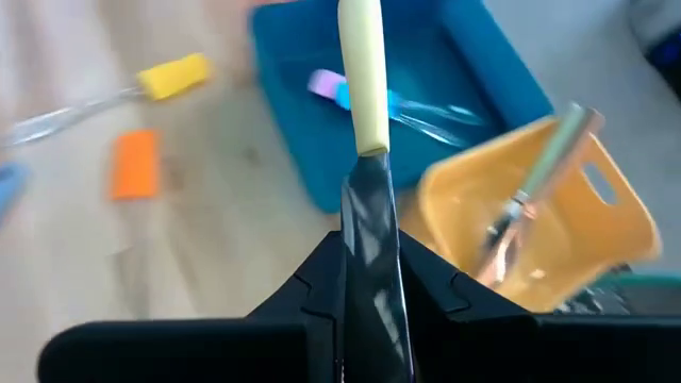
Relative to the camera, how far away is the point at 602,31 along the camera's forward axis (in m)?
2.106

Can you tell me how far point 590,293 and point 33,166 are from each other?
18.71 inches

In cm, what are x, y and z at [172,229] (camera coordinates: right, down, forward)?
(-13.2, 3.2, 27.4)

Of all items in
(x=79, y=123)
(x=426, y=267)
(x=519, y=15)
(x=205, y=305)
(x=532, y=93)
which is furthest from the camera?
(x=519, y=15)

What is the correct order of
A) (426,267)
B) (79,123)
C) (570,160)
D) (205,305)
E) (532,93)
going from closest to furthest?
1. (426,267)
2. (205,305)
3. (79,123)
4. (570,160)
5. (532,93)

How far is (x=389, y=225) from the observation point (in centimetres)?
9.4

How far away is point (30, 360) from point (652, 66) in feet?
9.710

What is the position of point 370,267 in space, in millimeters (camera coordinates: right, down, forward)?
(8, 19, 85)

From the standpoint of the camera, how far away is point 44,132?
0.274 meters

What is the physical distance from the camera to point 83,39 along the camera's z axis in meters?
0.311

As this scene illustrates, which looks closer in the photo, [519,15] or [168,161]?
[168,161]

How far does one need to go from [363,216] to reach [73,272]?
0.255 metres

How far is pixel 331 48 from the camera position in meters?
0.374

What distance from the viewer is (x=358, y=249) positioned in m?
0.089

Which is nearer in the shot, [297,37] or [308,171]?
[308,171]

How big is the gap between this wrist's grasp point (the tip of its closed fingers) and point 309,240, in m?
0.195

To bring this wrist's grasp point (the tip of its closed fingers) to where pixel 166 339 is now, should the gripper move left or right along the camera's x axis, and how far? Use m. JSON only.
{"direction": "left", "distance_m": 0.028}

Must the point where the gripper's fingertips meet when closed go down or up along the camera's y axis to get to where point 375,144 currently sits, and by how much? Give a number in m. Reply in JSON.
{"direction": "up", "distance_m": 0.033}

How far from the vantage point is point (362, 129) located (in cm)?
11.9

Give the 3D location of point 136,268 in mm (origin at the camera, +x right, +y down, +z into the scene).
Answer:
(-152, 60, 258)

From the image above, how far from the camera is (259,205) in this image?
29.8 cm

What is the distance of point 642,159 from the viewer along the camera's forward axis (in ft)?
5.883

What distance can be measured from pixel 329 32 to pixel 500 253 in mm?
271

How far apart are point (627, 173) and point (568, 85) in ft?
1.778

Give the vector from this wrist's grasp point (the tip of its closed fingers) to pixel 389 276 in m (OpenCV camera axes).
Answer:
(0.002, 0.003, -0.025)

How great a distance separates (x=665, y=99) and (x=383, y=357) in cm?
277.8

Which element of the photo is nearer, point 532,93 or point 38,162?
point 38,162
